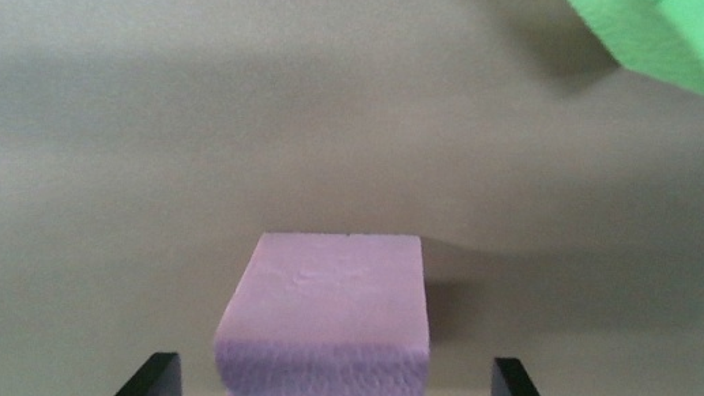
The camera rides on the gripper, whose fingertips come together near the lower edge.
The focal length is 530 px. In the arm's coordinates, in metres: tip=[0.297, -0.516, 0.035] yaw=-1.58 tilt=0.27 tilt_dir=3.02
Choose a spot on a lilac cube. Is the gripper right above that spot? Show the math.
Lilac cube: at (326, 391)
Spot straight below the gripper: (337, 384)
Gap right in the picture ≈ 0.000 m
Gap up in the picture ≈ 0.014 m
Picture right, in the arm's axes = (cos(yaw), sin(yaw)) = (cos(-1.58), sin(-1.58)) = (-0.009, -1.000)
Picture up, in the arm's axes = (-sin(yaw), cos(yaw)) = (1.000, -0.009)
Move = gap right × picture right + gap up × picture up = 0.000 × (-0.009, -1.000) + 0.014 × (1.000, -0.009) = (0.014, 0.000) m
New position = tip + move = (0.297, -0.516) + (0.014, 0.000) = (0.311, -0.516) m
Distance to move = √(0.014² + 0.000²) = 0.014 m
Lined up (within 0.02 m)? 0.014 < 0.02, so yes
